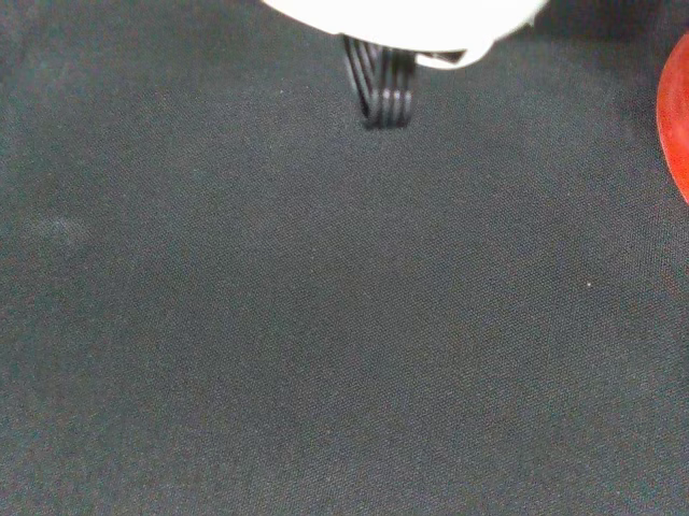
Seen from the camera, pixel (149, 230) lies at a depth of twenty centimetres.
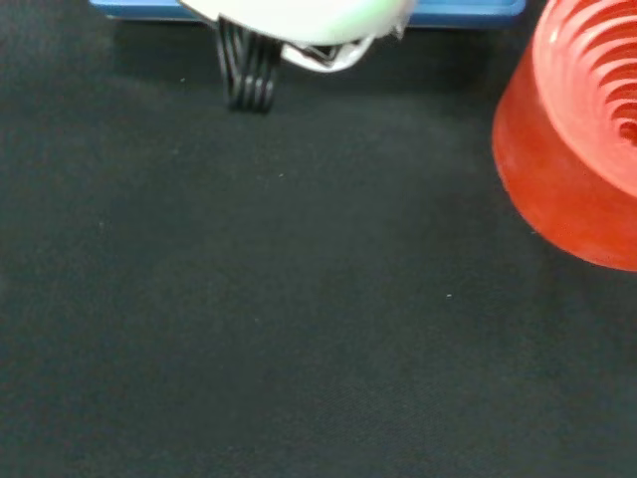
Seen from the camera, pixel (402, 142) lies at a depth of twenty-three centimetres.
